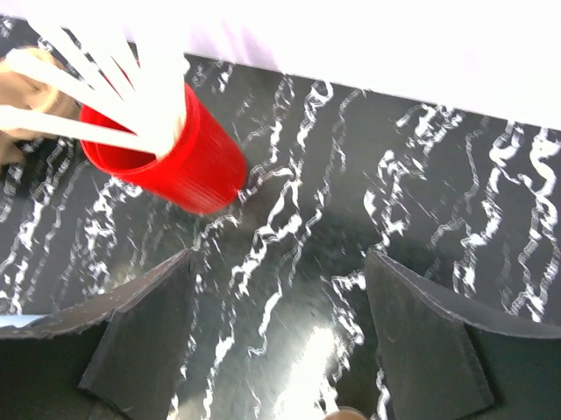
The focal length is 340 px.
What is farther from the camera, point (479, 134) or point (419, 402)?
point (479, 134)

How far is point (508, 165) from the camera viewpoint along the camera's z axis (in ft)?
1.212

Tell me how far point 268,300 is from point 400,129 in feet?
0.818

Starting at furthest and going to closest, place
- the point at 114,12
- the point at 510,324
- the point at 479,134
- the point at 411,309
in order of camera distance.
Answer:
the point at 114,12
the point at 479,134
the point at 411,309
the point at 510,324

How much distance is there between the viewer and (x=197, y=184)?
34.2 cm

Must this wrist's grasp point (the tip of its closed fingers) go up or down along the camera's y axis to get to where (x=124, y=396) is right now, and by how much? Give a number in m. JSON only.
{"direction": "down", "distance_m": 0.024}

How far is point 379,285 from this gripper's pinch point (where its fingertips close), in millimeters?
44

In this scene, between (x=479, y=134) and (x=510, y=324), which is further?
(x=479, y=134)

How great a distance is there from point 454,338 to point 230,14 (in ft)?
1.294

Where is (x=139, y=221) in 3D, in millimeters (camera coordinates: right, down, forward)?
(-185, 10, 439)

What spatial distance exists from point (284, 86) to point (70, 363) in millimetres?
427

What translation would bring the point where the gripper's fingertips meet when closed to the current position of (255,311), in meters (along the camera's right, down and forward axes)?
(-0.030, 0.091, 0.238)

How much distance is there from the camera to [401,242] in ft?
1.225

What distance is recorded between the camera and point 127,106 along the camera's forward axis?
0.307 metres

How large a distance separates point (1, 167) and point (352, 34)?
1.715 feet

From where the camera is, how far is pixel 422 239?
37.0 centimetres

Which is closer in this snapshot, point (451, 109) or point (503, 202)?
point (503, 202)

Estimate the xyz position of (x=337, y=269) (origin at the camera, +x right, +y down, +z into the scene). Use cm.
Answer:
(6.0, 6.1, 38.0)

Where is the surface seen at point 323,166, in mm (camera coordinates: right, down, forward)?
(46, -56, 408)

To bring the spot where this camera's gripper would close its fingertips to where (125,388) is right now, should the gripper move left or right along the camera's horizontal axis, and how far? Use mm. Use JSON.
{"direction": "left", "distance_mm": 36}

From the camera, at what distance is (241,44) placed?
41.6 centimetres

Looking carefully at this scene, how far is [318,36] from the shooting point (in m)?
0.356

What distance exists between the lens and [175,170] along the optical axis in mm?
300

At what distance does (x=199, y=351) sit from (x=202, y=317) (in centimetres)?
3.8

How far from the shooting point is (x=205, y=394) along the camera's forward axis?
379 millimetres

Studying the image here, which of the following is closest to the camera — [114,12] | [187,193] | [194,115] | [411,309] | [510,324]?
[510,324]

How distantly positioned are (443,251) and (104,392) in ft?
1.174
